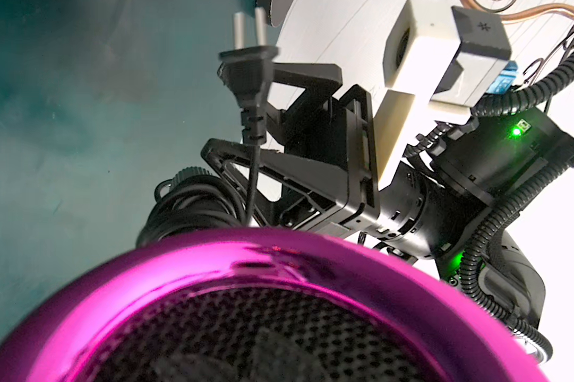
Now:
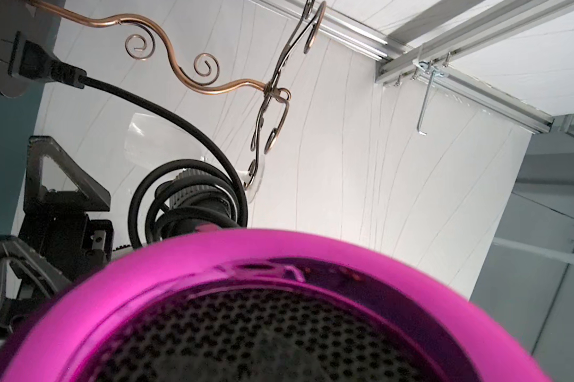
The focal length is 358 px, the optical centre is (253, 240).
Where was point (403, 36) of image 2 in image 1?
out of view
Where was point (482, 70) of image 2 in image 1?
out of view
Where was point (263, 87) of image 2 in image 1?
out of view
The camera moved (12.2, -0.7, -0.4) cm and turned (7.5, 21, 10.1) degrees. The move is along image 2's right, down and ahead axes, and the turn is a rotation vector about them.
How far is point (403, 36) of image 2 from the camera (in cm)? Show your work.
Same point in image 1: out of view, so can't triangulate
Depth: about 63.9 cm
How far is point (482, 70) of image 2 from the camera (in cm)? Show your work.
Same point in image 1: out of view, so can't triangulate
Depth: about 66.9 cm
